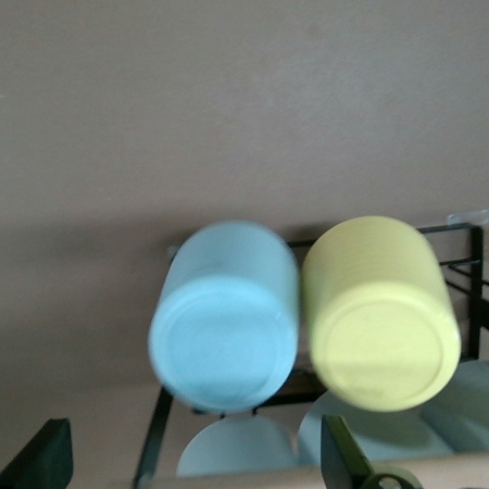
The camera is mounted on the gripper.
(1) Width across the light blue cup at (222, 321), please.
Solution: 5.8 cm
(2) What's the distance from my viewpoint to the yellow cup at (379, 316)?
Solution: 15.9 cm
